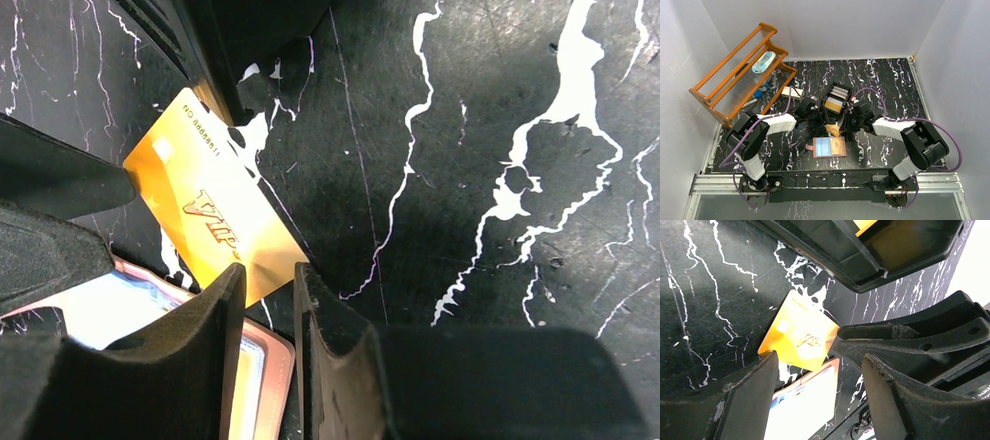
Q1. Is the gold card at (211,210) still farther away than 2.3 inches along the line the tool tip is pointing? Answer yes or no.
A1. No

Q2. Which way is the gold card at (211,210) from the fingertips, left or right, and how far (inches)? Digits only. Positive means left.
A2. 1

